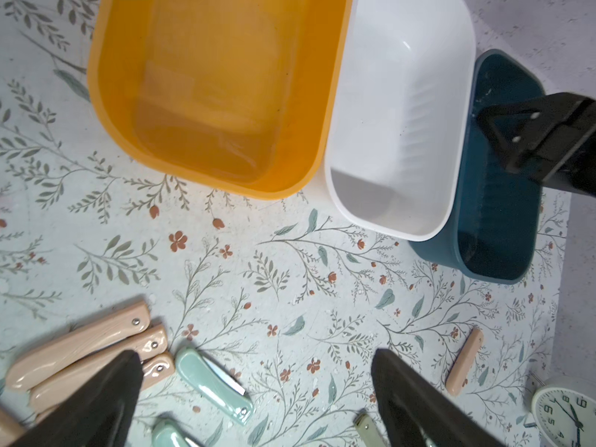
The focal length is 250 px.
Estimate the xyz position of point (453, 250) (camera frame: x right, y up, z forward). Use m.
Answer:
(0.158, -0.026, 0.285)

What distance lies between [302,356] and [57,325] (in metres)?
0.226

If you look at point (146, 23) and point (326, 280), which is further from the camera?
point (326, 280)

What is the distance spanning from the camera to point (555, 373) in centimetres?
54.7

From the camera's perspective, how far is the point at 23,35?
155mm

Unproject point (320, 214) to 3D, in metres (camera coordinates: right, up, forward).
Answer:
(0.022, 0.010, 0.278)

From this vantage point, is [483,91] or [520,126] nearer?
[520,126]

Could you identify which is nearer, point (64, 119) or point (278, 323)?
point (64, 119)

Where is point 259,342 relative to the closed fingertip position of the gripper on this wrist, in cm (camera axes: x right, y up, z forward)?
(-2.7, -6.3, 15.8)

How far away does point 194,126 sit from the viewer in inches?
8.34

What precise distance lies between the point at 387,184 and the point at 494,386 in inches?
14.81

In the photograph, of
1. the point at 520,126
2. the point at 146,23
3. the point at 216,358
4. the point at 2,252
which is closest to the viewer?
the point at 2,252

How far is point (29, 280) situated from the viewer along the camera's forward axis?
16.0 cm

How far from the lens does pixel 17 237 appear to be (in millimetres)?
155

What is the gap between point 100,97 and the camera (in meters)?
0.130

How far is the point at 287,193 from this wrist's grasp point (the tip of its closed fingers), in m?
0.117

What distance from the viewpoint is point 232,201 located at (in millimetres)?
232

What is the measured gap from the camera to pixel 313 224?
274 millimetres

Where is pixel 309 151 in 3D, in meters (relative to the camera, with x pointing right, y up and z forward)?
(0.007, 0.055, 0.206)

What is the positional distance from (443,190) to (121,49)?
31.0cm

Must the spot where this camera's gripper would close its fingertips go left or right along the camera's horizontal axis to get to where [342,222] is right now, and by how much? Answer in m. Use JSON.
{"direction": "right", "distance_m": 0.061}

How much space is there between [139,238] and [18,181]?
9.0cm

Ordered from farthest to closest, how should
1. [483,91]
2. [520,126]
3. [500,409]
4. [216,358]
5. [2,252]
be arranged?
[500,409] > [483,91] > [520,126] > [216,358] > [2,252]

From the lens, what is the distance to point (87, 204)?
176 millimetres

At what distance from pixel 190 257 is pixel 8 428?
16.7cm

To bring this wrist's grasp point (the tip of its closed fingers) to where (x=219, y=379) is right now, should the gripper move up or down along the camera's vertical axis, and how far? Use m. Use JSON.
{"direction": "down", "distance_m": 0.087}

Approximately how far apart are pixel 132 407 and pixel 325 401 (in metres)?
0.263
